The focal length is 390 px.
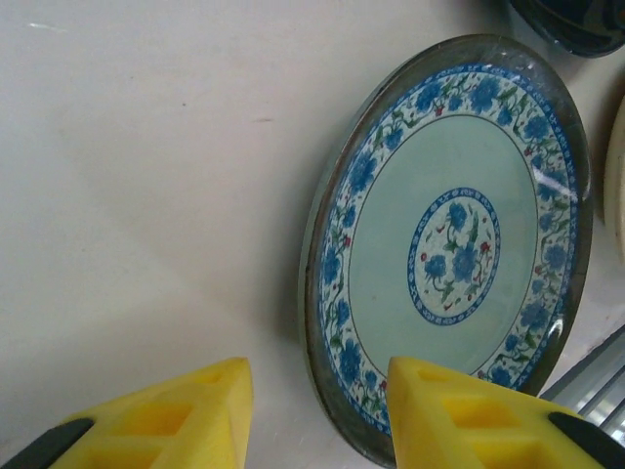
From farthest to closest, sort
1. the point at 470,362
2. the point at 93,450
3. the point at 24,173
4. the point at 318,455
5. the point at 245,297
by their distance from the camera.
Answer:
the point at 470,362 → the point at 318,455 → the point at 245,297 → the point at 24,173 → the point at 93,450

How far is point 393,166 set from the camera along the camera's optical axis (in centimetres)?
12.4

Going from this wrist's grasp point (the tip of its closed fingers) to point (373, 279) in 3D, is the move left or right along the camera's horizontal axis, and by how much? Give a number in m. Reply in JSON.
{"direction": "right", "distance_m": 0.018}

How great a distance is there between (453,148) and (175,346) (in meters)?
0.112

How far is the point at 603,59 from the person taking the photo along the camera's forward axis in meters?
0.190

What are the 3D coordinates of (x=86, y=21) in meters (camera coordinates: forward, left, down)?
(0.080, 0.048, -0.045)

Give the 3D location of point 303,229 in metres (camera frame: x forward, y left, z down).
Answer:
(0.114, 0.003, -0.001)

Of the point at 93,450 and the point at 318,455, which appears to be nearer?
the point at 93,450

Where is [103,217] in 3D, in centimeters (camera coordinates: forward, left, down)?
(8.7, 4.8, -0.4)

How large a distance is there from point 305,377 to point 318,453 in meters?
0.031

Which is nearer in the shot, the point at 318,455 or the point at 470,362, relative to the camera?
the point at 318,455

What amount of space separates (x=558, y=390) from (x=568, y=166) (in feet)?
0.435

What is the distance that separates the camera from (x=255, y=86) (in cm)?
10.1

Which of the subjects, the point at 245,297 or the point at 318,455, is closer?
the point at 245,297

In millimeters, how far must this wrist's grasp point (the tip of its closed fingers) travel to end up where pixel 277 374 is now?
27

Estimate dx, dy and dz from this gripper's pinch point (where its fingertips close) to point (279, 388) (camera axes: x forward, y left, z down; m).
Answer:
(0.024, 0.012, 0.013)

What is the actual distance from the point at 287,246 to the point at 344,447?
78 millimetres

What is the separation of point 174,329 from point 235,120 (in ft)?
0.185

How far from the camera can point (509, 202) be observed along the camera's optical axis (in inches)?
6.30

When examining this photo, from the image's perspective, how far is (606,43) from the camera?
0.157 meters

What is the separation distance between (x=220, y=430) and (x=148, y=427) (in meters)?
0.014

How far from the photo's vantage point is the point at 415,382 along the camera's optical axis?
0.248 ft

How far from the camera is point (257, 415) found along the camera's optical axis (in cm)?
11.5

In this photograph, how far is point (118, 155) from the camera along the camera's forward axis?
8.7cm

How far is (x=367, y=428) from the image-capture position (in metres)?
0.123

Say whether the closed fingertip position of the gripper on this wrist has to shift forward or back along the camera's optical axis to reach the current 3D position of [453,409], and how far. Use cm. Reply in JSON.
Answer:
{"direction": "back", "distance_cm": 2.3}

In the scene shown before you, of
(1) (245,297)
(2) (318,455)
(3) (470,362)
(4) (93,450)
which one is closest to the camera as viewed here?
(4) (93,450)
